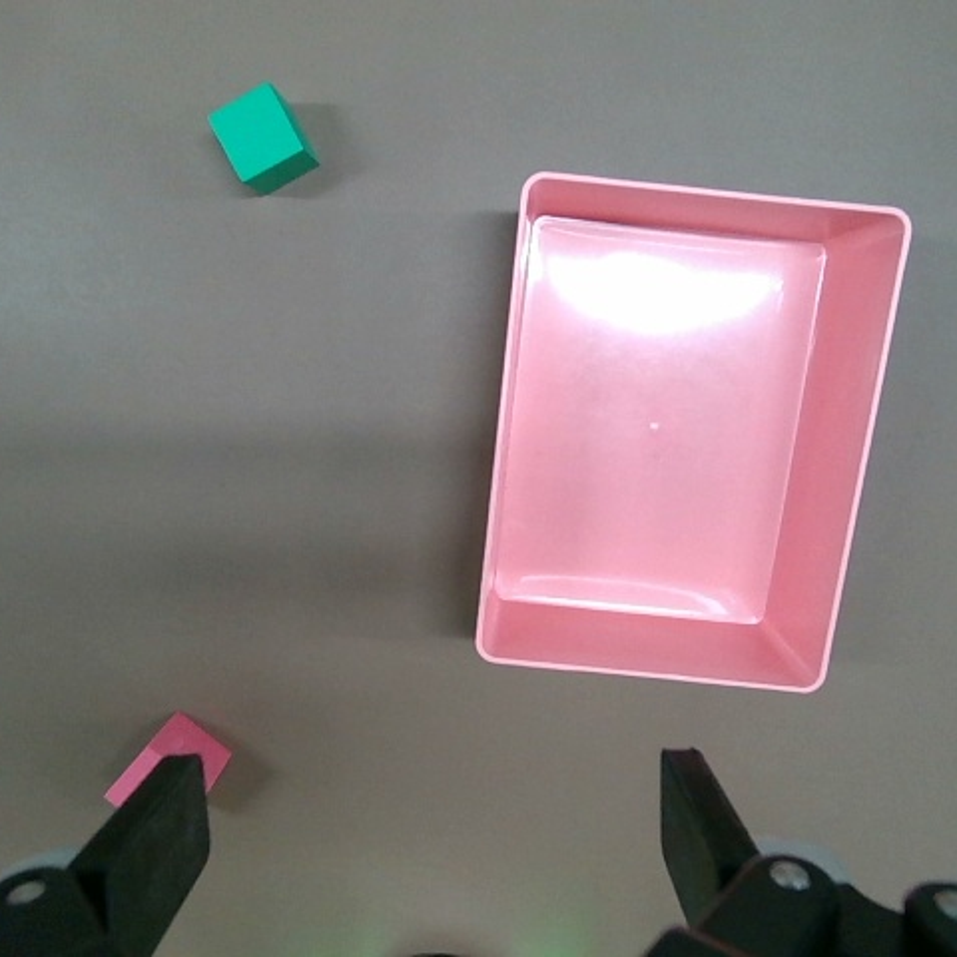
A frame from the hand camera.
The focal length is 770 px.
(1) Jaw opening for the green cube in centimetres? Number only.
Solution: 5.2
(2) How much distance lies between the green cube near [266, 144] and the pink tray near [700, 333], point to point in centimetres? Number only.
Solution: 33.9
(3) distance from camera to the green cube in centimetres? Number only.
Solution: 52.2
